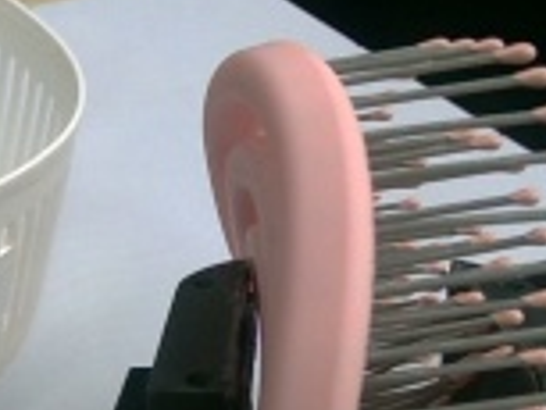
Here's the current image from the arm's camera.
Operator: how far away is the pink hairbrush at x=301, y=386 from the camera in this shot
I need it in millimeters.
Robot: 62 mm or so.
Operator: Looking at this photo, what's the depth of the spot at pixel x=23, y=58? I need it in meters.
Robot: Around 0.269 m.
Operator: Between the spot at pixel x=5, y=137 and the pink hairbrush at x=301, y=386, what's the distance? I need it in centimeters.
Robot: Roughly 25.0 cm.
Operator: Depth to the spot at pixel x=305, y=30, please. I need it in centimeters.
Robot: Looks like 57.6 cm.
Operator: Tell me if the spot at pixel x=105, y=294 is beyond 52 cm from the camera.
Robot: nope
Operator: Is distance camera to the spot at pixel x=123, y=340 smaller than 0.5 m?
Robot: yep
